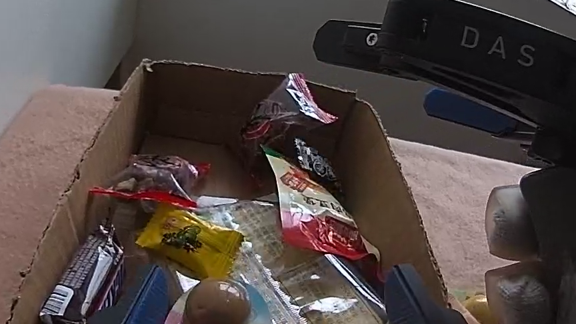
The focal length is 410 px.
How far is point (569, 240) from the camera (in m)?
0.099
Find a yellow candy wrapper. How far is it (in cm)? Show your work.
Location: (208, 248)
Edge pixels: (180, 264), (199, 218)
Apparent size = √((199 − 180)² + (264 − 218)²) = 50 px
Actual size ≈ 2.3 cm
Depth = focal length × actual size ÷ apparent size = 410 × 2.3 ÷ 50 = 18.9 cm
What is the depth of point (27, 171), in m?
0.243
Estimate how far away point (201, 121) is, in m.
0.300
